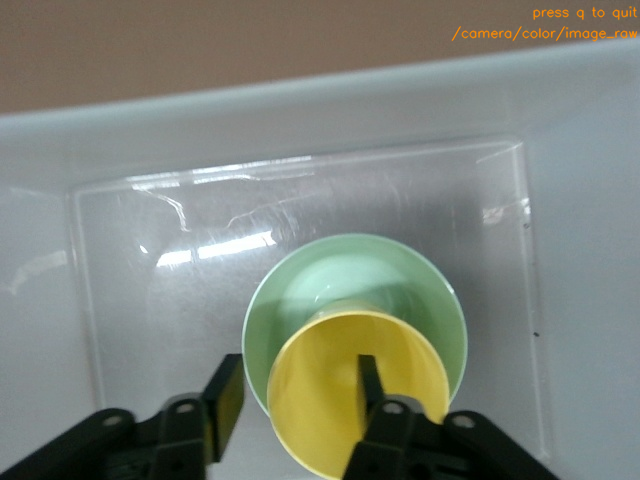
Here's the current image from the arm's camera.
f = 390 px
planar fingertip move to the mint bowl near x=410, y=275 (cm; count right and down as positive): (6, -4)
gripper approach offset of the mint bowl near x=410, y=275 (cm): 7
